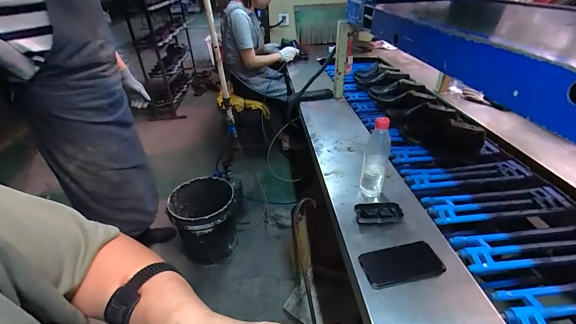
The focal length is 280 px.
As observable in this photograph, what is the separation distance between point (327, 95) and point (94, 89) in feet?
3.220

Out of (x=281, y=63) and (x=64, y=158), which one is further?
(x=281, y=63)

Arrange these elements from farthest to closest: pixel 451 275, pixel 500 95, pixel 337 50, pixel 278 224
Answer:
pixel 278 224 → pixel 337 50 → pixel 451 275 → pixel 500 95

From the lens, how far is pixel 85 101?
2.851 ft

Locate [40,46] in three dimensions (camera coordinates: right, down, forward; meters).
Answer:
(-0.667, -0.311, 0.743)

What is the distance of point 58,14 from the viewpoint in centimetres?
74.2

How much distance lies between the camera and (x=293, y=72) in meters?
1.953

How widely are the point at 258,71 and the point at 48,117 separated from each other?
4.443ft

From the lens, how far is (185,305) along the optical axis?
244mm

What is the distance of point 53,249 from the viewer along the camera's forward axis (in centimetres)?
26.0

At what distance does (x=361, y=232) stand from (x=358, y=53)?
6.529 ft

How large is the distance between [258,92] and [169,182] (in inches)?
36.51

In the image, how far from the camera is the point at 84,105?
0.868 metres

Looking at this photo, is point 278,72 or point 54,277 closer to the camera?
point 54,277

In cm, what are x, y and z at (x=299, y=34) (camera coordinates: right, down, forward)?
(10.8, -120.5, 259.3)

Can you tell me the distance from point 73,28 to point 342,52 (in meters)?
1.007

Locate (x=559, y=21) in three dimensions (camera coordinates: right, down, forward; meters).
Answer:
(1.018, -0.527, 1.033)

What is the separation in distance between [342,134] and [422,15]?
2.083 feet

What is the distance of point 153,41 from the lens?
247.3 centimetres

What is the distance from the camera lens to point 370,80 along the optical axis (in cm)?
158.2

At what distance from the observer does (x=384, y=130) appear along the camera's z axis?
66.6 cm

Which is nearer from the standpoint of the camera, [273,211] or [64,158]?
[64,158]

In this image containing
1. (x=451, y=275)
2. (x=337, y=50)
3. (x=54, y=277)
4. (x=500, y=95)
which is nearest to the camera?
(x=54, y=277)
